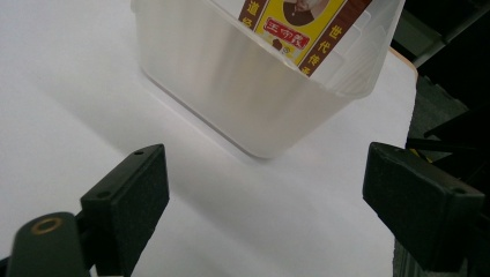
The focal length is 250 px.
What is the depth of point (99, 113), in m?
0.16
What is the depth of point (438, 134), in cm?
119.3
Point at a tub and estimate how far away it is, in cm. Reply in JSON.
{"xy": [231, 75], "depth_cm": 13.3}
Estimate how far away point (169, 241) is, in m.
0.14
